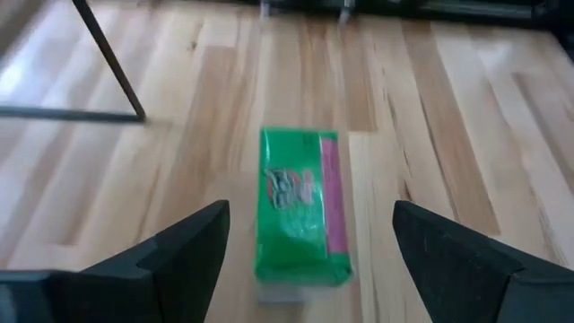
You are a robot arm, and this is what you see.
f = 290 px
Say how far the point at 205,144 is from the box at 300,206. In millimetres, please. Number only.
182
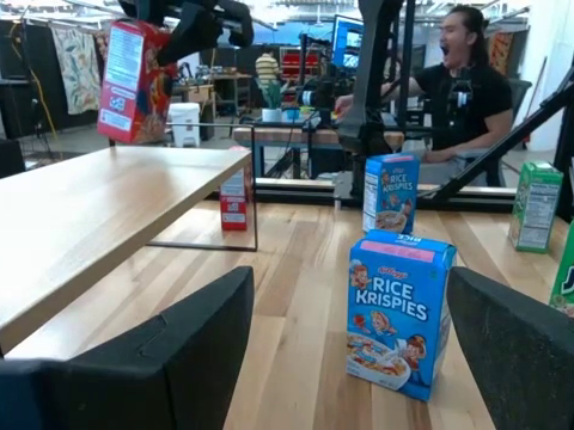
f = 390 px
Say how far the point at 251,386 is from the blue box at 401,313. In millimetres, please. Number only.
141
